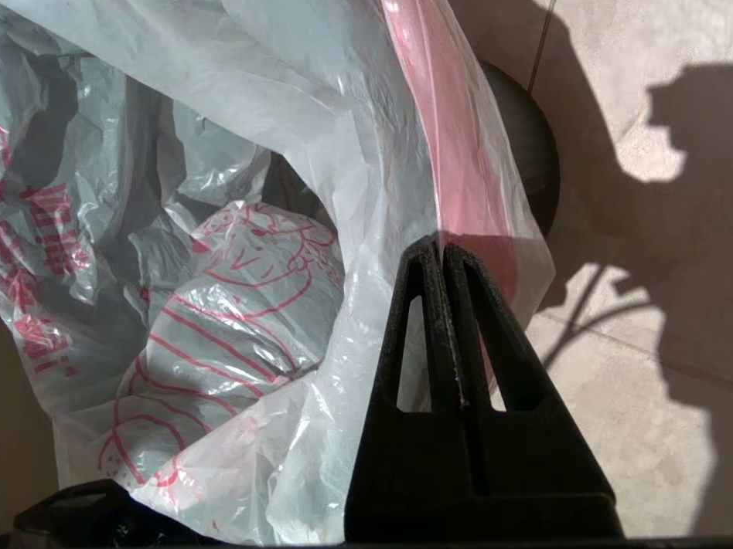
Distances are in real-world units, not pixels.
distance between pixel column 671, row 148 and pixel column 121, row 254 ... 338 mm
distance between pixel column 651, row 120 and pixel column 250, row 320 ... 281 mm
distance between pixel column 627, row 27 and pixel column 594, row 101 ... 48 mm
